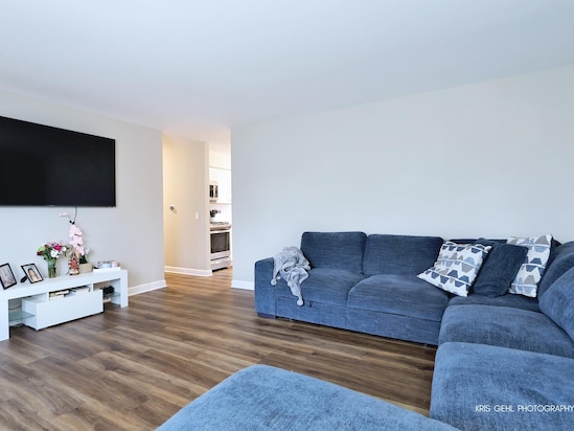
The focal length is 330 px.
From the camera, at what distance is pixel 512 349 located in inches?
64.3

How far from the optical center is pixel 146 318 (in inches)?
140

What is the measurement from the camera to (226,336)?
3.05 m

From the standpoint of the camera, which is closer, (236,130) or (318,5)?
(318,5)

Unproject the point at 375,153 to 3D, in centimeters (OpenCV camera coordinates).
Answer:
(107, -75, 399)

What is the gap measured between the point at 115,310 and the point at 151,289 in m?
1.00

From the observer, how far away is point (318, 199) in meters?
4.38

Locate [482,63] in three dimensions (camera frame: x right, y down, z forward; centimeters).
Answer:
(175, -137, 301)

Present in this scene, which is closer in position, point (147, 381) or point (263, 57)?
point (147, 381)

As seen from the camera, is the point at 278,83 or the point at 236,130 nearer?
the point at 278,83

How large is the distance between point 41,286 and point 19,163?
1.34 meters

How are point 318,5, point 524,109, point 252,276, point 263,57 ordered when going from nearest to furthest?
point 318,5 → point 263,57 → point 524,109 → point 252,276

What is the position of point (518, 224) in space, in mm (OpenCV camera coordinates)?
(2272, 89, 3315)

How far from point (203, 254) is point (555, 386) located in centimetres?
531

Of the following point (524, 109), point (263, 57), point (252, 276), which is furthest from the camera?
point (252, 276)

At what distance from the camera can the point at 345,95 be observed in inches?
148

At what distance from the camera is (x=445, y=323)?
2.15 m

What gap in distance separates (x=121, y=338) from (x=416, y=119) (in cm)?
381

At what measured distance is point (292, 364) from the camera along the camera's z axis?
2.48 m

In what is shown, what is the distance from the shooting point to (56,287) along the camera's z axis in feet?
11.0

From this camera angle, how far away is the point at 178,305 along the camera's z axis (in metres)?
4.06

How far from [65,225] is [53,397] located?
246cm

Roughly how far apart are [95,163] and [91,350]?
2.46 m
